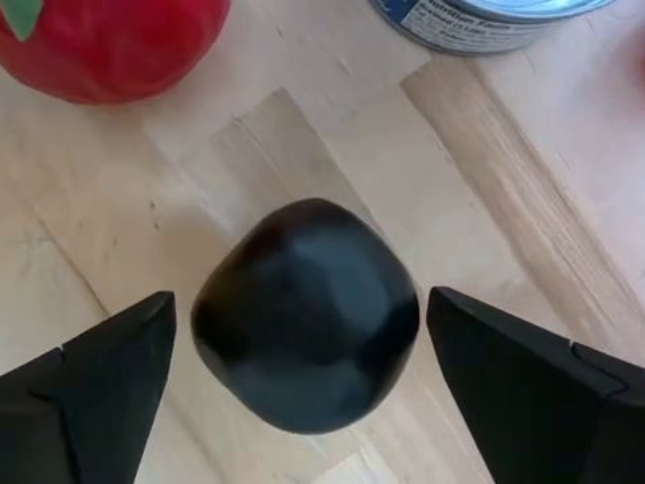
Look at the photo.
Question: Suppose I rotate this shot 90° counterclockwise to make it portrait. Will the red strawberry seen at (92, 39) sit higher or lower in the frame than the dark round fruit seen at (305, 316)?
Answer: Lower

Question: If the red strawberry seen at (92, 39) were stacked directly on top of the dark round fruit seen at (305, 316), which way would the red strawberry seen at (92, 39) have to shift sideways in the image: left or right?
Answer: Right

